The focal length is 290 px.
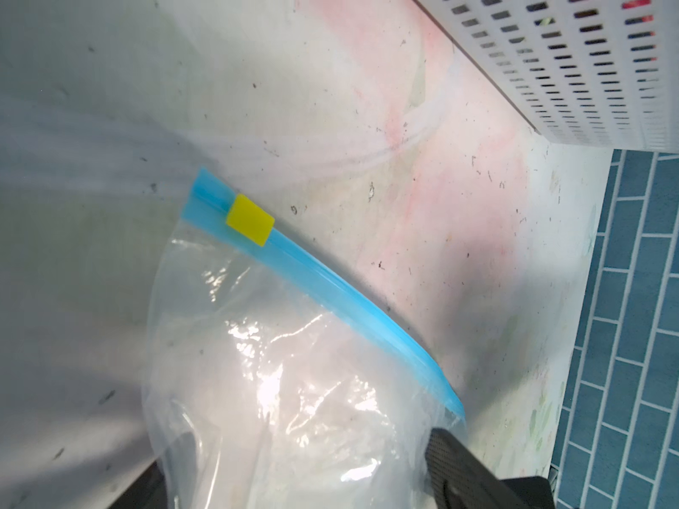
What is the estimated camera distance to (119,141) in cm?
7.5

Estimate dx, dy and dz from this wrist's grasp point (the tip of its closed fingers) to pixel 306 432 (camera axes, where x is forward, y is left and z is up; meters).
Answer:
(0.035, 0.005, -0.018)

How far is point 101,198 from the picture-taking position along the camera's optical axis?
73 millimetres

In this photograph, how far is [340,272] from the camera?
13.6cm

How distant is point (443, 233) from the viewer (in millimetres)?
198

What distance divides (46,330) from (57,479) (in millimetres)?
41

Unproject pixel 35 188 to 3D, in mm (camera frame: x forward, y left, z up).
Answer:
(64, 74, 15)

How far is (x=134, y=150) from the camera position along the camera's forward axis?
0.255ft

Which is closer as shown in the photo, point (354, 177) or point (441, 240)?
point (354, 177)

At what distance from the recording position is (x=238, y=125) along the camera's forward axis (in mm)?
98

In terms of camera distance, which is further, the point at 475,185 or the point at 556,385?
the point at 556,385

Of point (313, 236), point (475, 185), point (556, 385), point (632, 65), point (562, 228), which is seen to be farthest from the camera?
point (556, 385)

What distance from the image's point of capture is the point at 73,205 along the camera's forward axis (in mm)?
69

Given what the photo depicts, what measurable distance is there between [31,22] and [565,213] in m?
0.481

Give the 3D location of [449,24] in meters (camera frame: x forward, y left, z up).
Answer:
(0.166, -0.056, 0.111)

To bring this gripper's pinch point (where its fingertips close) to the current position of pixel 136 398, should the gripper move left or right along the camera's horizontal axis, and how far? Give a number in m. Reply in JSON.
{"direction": "left", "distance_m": 0.054}

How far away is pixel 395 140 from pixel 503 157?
13.9 centimetres

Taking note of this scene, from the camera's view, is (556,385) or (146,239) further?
(556,385)

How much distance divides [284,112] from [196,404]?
10.4 centimetres

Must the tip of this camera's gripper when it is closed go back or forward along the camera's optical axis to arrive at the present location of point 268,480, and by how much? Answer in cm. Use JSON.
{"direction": "forward", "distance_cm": 2.3}

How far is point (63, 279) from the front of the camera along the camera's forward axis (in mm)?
68

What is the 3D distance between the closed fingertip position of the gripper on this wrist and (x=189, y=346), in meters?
0.050

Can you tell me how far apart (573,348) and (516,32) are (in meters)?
0.677

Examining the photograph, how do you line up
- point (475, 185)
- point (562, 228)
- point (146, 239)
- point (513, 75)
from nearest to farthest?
point (146, 239)
point (513, 75)
point (475, 185)
point (562, 228)

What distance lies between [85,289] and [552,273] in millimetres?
467

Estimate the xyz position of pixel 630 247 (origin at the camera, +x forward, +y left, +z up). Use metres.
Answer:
(0.586, -0.532, 0.008)

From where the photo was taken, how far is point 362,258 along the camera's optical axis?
0.477 ft
